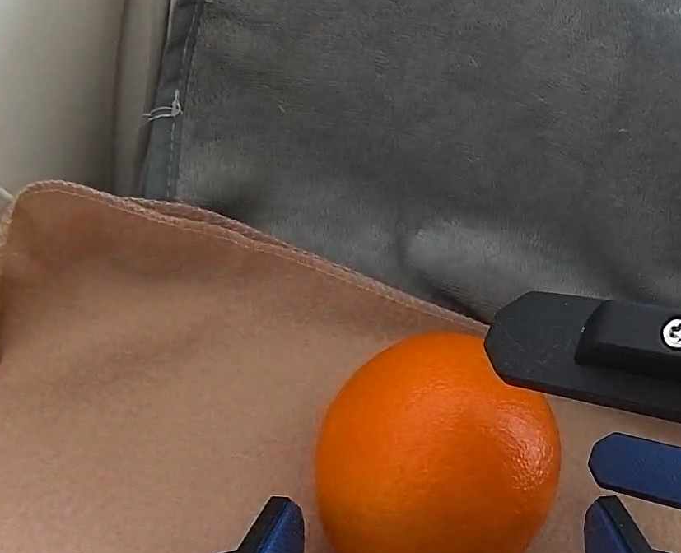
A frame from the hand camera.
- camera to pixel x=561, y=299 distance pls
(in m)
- 0.086 meters, roughly.
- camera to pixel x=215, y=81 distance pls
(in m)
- 0.173 meters, roughly.
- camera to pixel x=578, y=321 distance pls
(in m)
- 0.082 meters, roughly.
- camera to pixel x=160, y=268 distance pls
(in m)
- 0.166 meters, roughly.
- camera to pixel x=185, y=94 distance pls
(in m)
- 0.176 meters, roughly.
